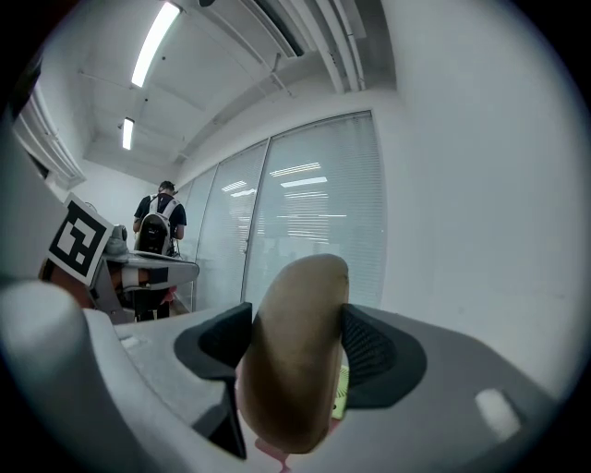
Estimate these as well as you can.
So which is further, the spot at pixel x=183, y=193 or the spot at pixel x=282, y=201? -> The spot at pixel x=183, y=193
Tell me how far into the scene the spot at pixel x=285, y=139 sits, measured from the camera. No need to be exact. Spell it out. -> Fifty-one inches
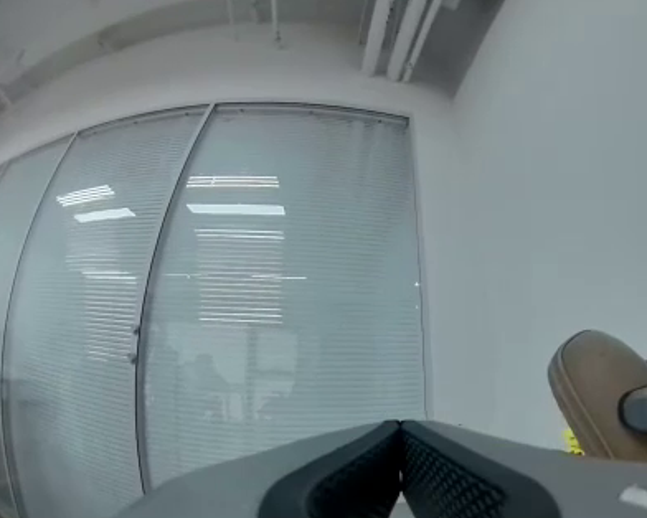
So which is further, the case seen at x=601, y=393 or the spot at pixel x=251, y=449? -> The spot at pixel x=251, y=449
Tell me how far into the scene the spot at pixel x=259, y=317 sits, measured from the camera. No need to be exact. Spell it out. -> Thirty-five inches
